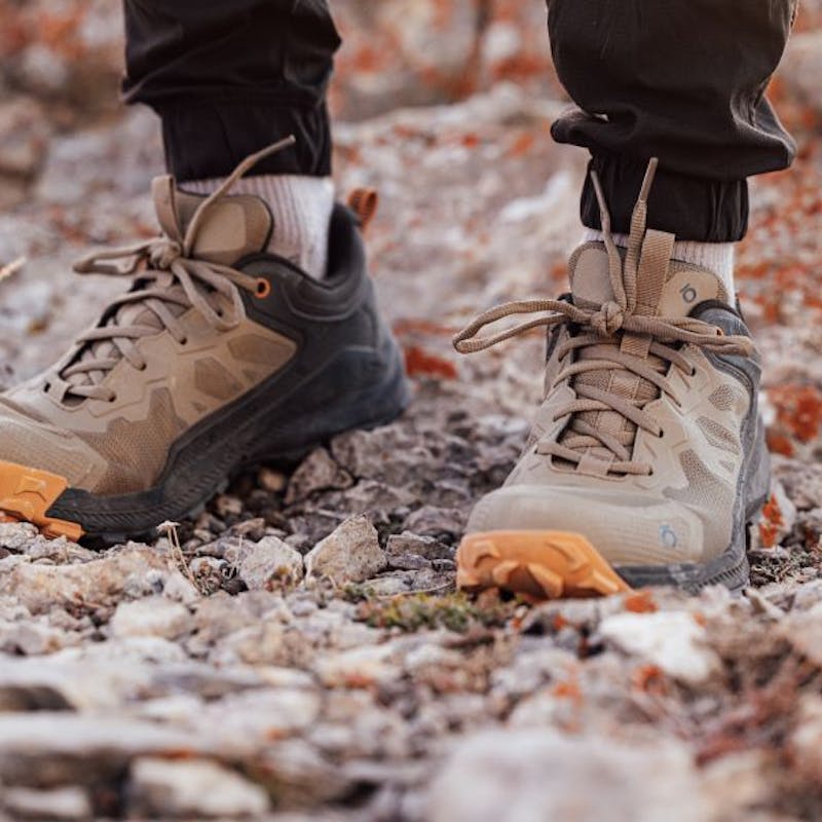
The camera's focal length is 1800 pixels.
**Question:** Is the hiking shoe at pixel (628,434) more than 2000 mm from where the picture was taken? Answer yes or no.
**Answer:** No

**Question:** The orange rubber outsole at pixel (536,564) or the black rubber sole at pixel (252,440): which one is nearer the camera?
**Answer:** orange rubber outsole

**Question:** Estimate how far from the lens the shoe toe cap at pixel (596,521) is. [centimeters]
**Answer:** 74.2

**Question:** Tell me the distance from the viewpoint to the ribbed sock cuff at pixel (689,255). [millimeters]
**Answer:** 824

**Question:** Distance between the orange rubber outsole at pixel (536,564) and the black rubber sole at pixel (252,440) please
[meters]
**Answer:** 0.264

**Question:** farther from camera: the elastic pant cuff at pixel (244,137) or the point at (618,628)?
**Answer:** elastic pant cuff at pixel (244,137)

